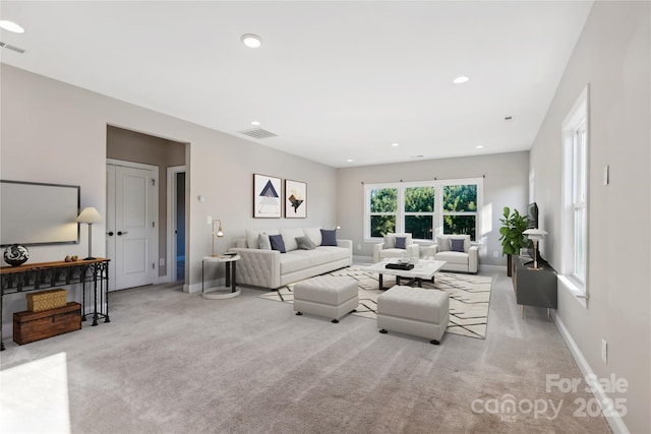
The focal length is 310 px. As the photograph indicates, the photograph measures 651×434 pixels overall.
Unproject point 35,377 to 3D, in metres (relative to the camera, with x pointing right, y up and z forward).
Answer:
(-2.15, -1.19, 2.30)

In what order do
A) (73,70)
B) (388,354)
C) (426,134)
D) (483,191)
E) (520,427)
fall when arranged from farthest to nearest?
(483,191), (426,134), (73,70), (388,354), (520,427)

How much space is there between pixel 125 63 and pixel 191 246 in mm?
2732

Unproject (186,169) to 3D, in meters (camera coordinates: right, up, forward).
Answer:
(-2.22, 0.76, 4.95)

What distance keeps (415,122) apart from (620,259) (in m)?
3.61

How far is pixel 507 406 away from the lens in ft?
6.40

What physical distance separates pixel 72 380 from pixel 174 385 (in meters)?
0.78

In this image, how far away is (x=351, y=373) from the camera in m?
2.35

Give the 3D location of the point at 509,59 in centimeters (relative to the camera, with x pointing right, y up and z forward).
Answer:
(174, 149, 293)

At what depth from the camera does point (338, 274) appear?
6223 millimetres

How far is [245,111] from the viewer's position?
441 cm

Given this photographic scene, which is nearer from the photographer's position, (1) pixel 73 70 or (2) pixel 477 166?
(1) pixel 73 70

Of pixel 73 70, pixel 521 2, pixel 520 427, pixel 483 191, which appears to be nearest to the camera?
pixel 520 427

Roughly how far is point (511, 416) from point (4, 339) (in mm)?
4383

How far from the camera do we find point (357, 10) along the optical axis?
7.37ft

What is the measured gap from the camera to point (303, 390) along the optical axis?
212cm

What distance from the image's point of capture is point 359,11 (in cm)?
226

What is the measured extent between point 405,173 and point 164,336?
22.3 feet

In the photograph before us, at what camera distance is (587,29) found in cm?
235

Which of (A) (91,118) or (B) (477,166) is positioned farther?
(B) (477,166)

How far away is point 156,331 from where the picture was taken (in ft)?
10.6

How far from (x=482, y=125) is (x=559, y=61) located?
2.04 metres

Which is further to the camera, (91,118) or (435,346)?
(91,118)
